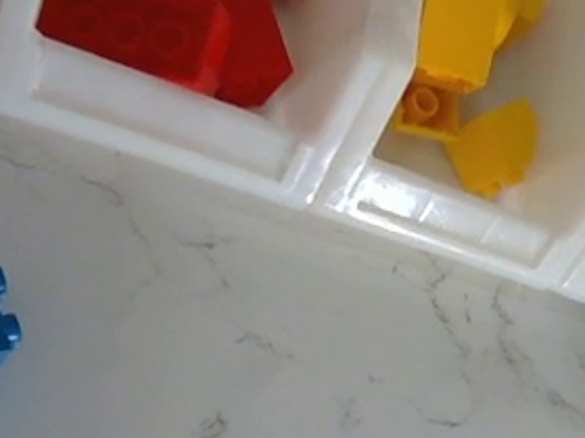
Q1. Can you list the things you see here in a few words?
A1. Red, yellow and blue toy bricks, a divided tray, a marble-patterned surface

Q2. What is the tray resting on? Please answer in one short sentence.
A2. The tray is on a pale surface with grey, marble-like veins.

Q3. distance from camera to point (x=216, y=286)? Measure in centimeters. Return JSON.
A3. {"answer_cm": 31.9}

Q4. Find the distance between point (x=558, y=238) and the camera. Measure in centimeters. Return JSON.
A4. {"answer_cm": 34.0}

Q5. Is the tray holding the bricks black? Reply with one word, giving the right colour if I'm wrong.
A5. White

